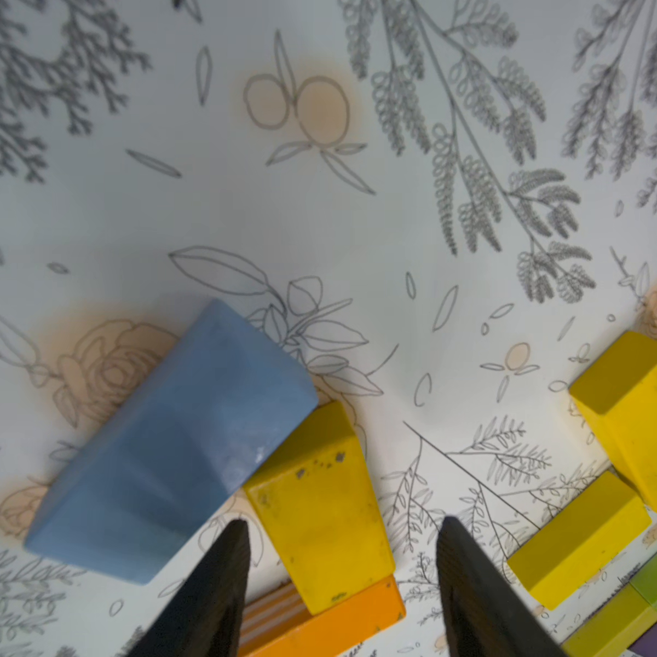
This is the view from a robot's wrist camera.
**Give the vertical distance between the gripper's pointing direction and the light blue block seen at (228, 395) in the hand-mounted camera view. Measure in mm. Digits only. Use signs: + is up.**
42

**The orange block seen at (283, 630): offset from the fingertips, in the hand frame (mm)? Digits only. Use signs: + is left and up and forward.**
[17, -46, 2]

**Would lining up on the light blue block seen at (228, 395) mean heading right?**
No

**Is the short yellow block seen at (618, 623) or the long yellow block seen at (604, 518) nearer my end effector?**
long yellow block

